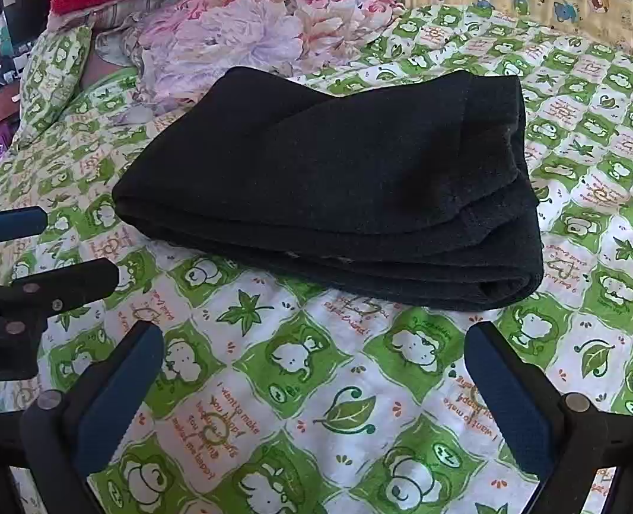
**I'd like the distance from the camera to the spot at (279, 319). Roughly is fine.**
Roughly 19 centimeters from the viewpoint.

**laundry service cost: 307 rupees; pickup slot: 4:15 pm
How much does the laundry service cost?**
307 rupees

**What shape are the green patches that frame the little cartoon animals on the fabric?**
Diamond-shaped

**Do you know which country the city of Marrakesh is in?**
Morocco

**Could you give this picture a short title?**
Folded Black Cloth on a Bed

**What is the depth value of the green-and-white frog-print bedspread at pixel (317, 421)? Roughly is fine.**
Depth: 15 centimeters.

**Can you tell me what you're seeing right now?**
I see a folded black piece of fabric lying on a green and white bedspread with cartoon animals and leaves, with a pink floral cloth behind it and gripper fingers in front.

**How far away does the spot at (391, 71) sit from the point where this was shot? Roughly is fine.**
Its depth is about 38 centimeters.

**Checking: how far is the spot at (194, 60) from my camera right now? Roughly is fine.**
39 centimeters.

